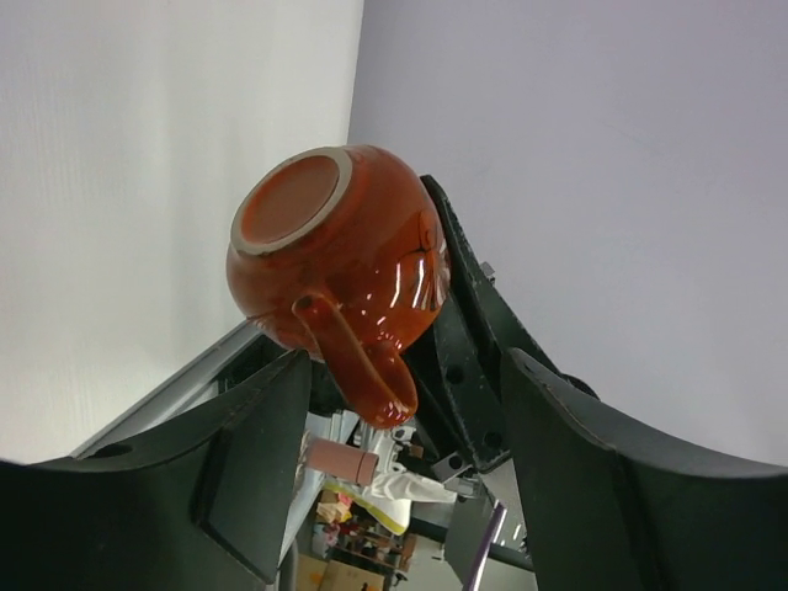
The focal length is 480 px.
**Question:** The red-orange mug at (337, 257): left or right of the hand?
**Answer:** left

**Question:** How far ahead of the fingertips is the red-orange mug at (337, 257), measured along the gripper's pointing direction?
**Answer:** 0.02 meters

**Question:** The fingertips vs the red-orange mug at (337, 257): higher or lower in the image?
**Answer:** lower

